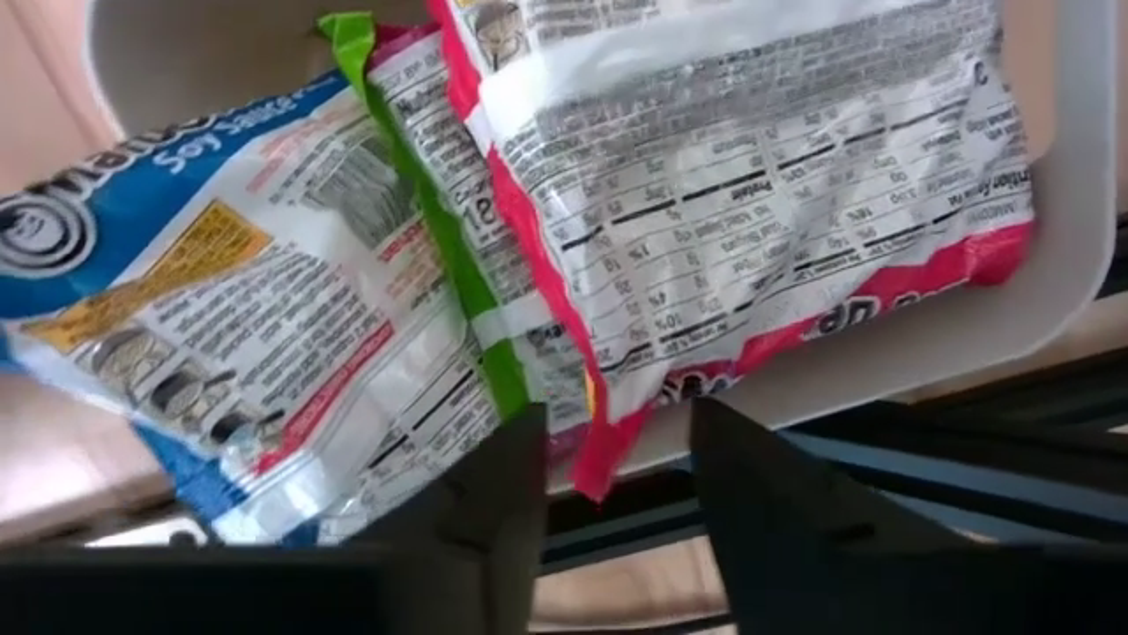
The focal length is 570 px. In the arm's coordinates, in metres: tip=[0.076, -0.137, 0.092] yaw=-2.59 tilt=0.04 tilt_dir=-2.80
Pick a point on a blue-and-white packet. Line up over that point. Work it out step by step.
Blue-and-white packet: pixel (194, 336)
Going straight down, the gripper lands at: (618, 406)
Error right in the picture ≈ -0.076 m
Error up in the picture ≈ 0.019 m
Picture right, in the arm's axes = (cos(yaw), sin(yaw)) = (cos(-2.59), sin(-2.59)) = (-0.852, -0.524)
Picture up, in the arm's axes = (-sin(yaw), cos(yaw)) = (0.524, -0.852)
Move = error right × picture right + error up × picture up = -0.076 × (-0.852, -0.524) + 0.019 × (0.524, -0.852) = (0.075, 0.024) m
New position = tip + move = (0.076, -0.137) + (0.075, 0.024) = (0.151, -0.113) m
Length of the move = √(0.075² + 0.024²) = 0.079 m
Lined up to begin with (within 0.02 m)? 0.079 ≥ 0.02, so no
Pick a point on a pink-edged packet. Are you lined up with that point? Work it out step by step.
Pink-edged packet: pixel (758, 159)
Going straight down, the gripper lands at: (618, 406)
Error right in the picture ≈ 0.030 m
Error up in the picture ≈ 0.046 m
Picture right, in the arm's axes = (cos(yaw), sin(yaw)) = (cos(-2.59), sin(-2.59)) = (-0.852, -0.524)
Picture up, in the arm's axes = (-sin(yaw), cos(yaw)) = (0.524, -0.852)
Move = error right × picture right + error up × picture up = 0.030 × (-0.852, -0.524) + 0.046 × (0.524, -0.852) = (-0.001, -0.055) m
New position = tip + move = (0.076, -0.137) + (-0.001, -0.055) = (0.075, -0.192) m
Length of the move = √((-0.001)² + (-0.055)²) = 0.055 m
Lined up (within 0.02 m)? 0.055 ≥ 0.02, so no
